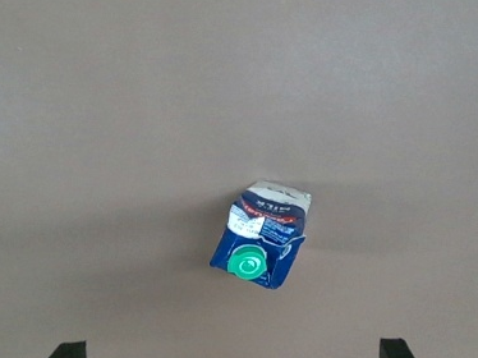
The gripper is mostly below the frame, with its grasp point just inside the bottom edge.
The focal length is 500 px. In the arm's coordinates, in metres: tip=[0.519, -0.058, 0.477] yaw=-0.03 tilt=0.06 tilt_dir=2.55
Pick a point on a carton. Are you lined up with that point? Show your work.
Carton: pixel (261, 235)
Spot straight below the gripper: (271, 193)
Offset right in the image ~ -0.006 m
Offset up in the image ~ -0.024 m
Image right, in the arm's axes = (cos(yaw), sin(yaw)) = (cos(-0.03), sin(-0.03)) = (1.000, -0.030)
Image up, in the arm's axes = (-sin(yaw), cos(yaw)) = (0.030, 1.000)
Move = offset right * image right + offset up * image up = -0.006 * (1.000, -0.030) + (-0.024) * (0.030, 1.000) = (-0.007, -0.024) m
New position = tip + move = (0.519, -0.058) + (-0.007, -0.024) = (0.512, -0.082) m
Distance to move = sqrt((-0.007)**2 + (-0.024)**2) = 0.025 m
Lined up (within 0.02 m)? 0.025 >= 0.02, so no
